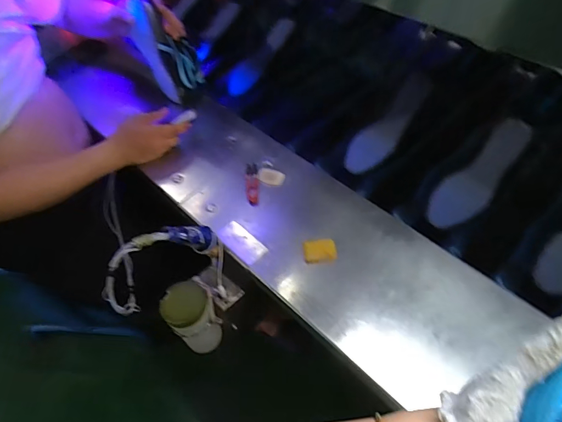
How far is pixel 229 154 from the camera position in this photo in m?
0.82

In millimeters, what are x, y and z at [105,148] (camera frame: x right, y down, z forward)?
(-342, -122, 769)

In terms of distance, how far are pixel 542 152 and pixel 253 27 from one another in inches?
34.90

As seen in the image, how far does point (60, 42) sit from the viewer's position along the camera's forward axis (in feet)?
4.08

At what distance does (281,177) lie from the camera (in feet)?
2.50

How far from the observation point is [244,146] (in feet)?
2.71

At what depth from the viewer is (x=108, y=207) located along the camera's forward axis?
85.1 cm

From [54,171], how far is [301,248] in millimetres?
482

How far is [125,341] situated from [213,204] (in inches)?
29.99

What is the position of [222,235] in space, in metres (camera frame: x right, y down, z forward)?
(-0.100, 0.042, 0.684)

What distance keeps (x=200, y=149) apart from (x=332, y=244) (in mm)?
372

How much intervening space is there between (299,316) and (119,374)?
928 mm

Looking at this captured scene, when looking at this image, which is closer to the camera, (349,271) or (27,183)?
(349,271)

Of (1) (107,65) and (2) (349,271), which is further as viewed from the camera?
(1) (107,65)

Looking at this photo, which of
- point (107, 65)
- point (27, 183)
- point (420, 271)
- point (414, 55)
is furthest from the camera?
point (107, 65)

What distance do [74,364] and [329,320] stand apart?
1.06m

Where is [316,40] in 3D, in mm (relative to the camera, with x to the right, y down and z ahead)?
(95, -460, 1091)

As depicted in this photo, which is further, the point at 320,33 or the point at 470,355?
the point at 320,33

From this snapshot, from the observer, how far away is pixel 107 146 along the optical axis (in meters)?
0.77

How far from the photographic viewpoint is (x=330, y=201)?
70.9 cm

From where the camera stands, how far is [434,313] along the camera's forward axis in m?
0.58

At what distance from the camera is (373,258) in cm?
63.0

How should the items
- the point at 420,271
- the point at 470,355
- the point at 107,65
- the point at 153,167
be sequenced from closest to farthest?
the point at 470,355 → the point at 420,271 → the point at 153,167 → the point at 107,65
